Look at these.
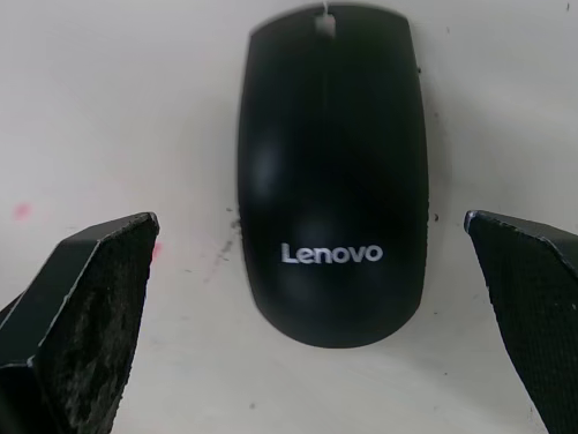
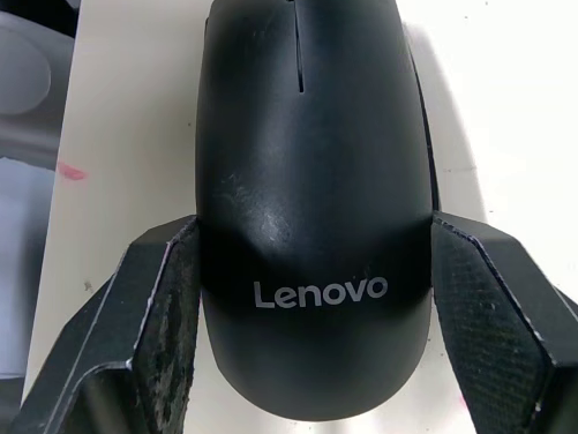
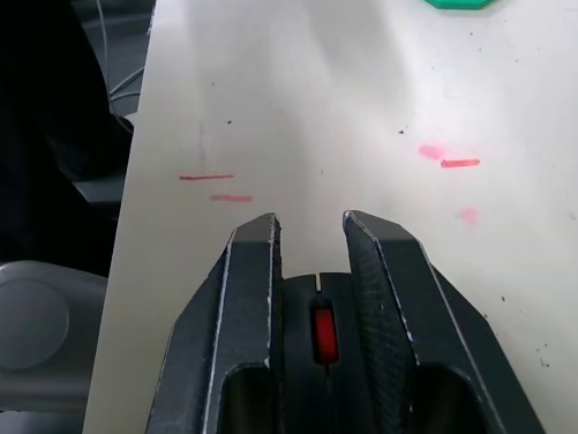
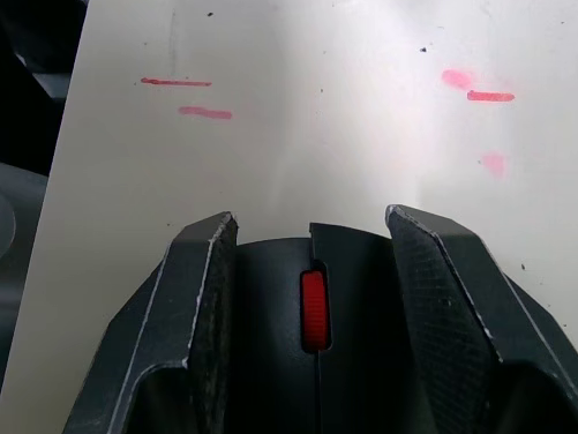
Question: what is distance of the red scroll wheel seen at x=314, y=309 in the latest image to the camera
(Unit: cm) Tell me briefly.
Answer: Somewhere near 8.7 centimetres.

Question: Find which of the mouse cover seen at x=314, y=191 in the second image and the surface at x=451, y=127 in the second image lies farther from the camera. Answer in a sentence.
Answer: The surface at x=451, y=127 in the second image is the farther one.

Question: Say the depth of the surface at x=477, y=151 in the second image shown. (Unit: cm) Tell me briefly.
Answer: About 13.5 centimetres from the camera.

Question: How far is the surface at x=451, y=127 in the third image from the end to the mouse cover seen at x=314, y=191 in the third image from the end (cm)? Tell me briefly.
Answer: About 6.9 centimetres, straight-line.

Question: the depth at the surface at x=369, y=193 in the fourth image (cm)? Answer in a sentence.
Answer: It's 12.1 centimetres away.

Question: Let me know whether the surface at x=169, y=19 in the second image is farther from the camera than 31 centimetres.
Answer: no

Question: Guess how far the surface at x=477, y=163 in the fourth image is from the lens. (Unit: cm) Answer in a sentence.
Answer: The depth is 12.5 centimetres.

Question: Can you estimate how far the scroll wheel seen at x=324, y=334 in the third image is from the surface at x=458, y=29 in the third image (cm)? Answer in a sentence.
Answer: I get 16.5 centimetres.

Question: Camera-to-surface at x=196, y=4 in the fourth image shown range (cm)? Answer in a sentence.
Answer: It's 14.0 centimetres away.

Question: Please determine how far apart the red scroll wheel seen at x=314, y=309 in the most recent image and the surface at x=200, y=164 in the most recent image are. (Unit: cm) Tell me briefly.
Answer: ~5.6 centimetres

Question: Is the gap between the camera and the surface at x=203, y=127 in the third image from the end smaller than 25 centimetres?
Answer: yes

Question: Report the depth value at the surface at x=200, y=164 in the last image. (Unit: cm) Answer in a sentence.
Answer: I'd say 12.3 centimetres.

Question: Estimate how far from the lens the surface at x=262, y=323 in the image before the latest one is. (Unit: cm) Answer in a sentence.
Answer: It's 6.2 centimetres away.

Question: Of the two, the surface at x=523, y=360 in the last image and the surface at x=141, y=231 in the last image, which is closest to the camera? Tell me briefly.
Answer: Closer: the surface at x=523, y=360 in the last image

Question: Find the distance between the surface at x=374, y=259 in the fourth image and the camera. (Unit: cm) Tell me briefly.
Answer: About 9.4 centimetres.

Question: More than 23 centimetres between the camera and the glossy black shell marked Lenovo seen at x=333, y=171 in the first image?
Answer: no

